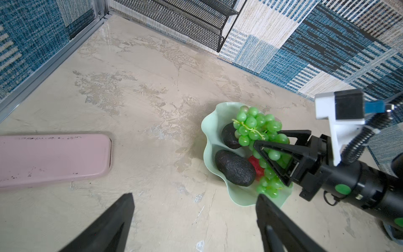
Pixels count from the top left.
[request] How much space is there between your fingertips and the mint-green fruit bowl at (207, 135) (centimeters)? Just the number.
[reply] 20.5
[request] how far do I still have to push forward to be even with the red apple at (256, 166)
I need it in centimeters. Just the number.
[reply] 17.5
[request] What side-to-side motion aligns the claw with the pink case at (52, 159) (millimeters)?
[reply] left: 210
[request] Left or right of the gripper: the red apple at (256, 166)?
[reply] right
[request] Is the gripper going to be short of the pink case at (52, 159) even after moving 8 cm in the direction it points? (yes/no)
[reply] Yes
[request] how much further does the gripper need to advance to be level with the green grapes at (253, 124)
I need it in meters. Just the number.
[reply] 0.174
